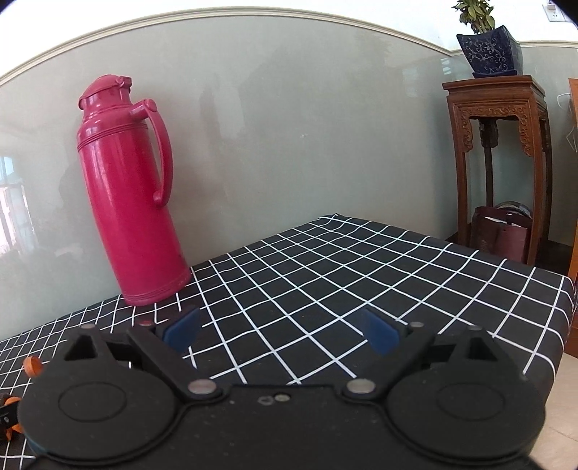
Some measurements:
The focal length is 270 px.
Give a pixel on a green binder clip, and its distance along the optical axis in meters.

not in view

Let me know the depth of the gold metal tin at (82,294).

not found

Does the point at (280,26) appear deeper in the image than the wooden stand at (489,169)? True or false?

false

